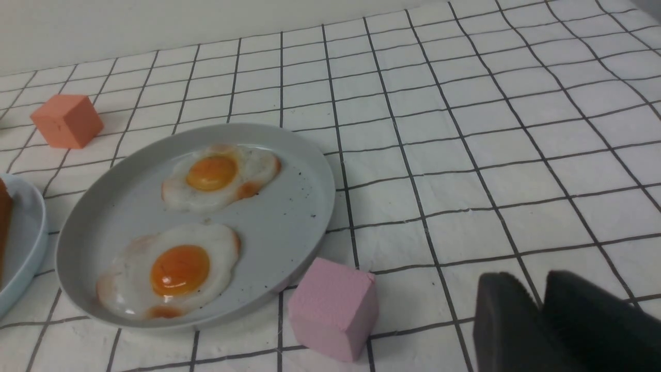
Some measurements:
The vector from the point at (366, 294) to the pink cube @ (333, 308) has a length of 1.8 centimeters.
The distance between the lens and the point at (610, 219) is 28.8 centimeters.
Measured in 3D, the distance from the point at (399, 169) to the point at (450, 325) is 13.2 centimeters.
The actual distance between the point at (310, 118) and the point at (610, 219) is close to 24.2 centimeters.
